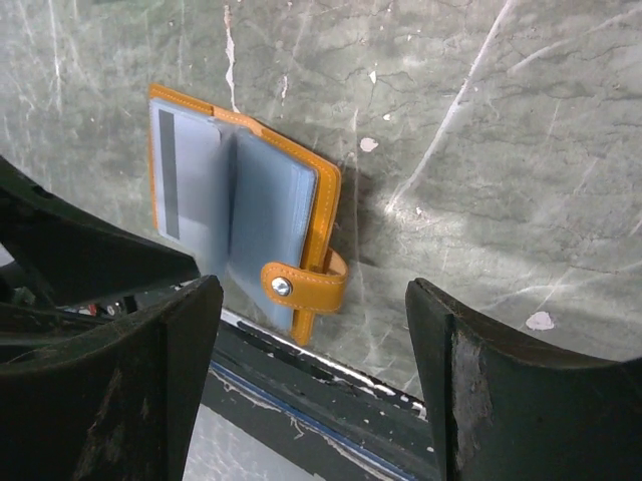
Report fingertip-to-card holder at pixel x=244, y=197 range. [centimeters] Say it as you would aloud.
nine centimetres
how far forward along the tool axis is the dark rectangle at pixel x=166, y=119 relative to the finger tips
[centimeters] Say it as you would aloud.
twelve centimetres
Tell me whether the dark rectangle at pixel x=166, y=119 is left or right of the end effector.
left
